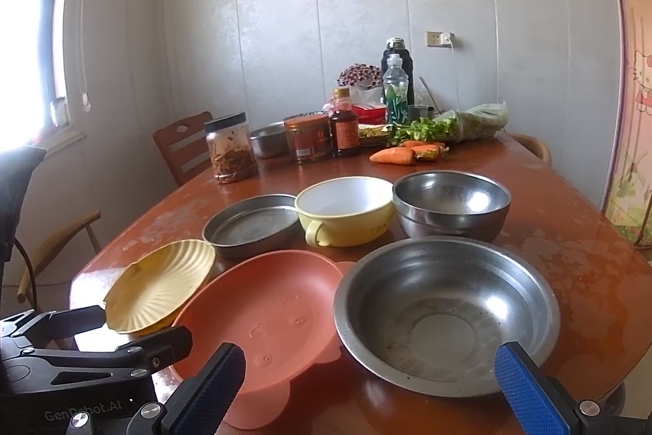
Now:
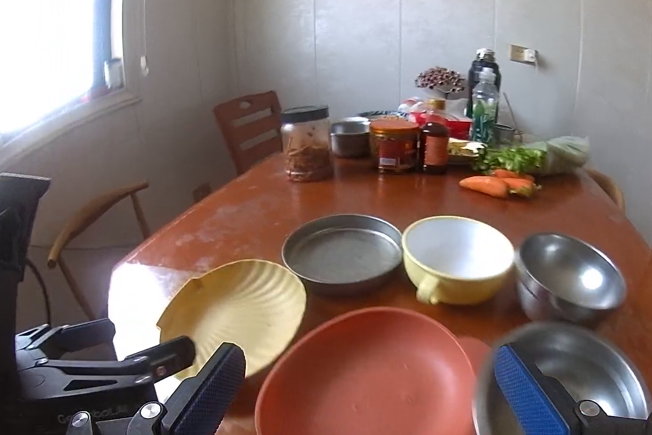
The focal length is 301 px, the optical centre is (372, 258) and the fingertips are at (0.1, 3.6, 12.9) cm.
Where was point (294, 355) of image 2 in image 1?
[198, 298]
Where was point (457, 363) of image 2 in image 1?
[334, 282]
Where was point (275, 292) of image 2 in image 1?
[198, 262]
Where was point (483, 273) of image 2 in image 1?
[361, 211]
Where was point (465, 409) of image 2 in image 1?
[332, 314]
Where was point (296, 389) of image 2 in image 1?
[203, 326]
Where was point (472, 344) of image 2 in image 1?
[348, 265]
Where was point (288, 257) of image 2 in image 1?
[209, 237]
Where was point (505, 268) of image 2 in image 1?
[383, 205]
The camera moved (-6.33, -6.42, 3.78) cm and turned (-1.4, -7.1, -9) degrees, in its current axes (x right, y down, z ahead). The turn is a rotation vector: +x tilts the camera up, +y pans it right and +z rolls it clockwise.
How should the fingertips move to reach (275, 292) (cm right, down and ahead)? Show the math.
In image 1: (198, 262)
Lens distortion: too large to triangulate
Estimated depth: about 28.2 cm
Right of the camera: about -9.4 cm
Down from the camera: about 3.4 cm
From the fingertips = (right, down, depth) - fingertips = (-9.4, 3.4, 28.2) - (0.1, 3.6, 12.9) = (-9.5, -0.2, 15.3) cm
Between the fingers? no
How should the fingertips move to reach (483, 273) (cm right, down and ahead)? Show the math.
In image 1: (361, 211)
Lens distortion: too large to triangulate
Estimated depth: about 30.0 cm
Right of the camera: about 11.7 cm
Down from the camera: about 1.7 cm
From the fingertips = (right, down, depth) - fingertips = (11.7, 1.7, 30.0) - (0.1, 3.6, 12.9) = (11.6, -1.9, 17.1) cm
Between the fingers? no
